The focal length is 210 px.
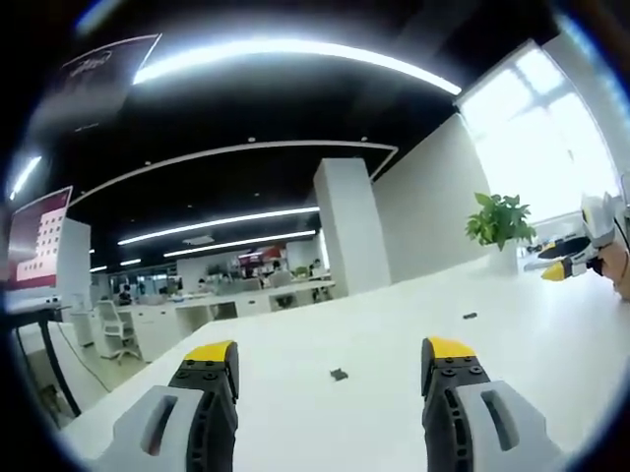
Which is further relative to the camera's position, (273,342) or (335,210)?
(335,210)

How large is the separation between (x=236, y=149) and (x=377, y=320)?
2668mm

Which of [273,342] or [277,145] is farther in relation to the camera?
[277,145]

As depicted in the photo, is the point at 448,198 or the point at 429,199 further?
the point at 429,199

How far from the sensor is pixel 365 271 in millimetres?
3004

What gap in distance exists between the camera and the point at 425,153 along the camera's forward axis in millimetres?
2475

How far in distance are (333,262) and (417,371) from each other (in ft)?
10.040

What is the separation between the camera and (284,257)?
482.4cm

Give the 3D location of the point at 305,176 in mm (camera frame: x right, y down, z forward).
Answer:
(-350, -1259, 3533)

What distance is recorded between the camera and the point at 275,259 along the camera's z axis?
4.758 metres

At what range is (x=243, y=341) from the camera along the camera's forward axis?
1.733 ft

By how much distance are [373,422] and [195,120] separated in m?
2.683

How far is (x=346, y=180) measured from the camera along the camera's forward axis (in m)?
3.103

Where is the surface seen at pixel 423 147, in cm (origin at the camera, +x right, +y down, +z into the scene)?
(139.0, -141.0, 247.2)

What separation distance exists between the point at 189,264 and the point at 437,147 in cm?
563.6

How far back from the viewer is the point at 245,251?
4.840m

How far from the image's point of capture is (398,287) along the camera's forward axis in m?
1.012
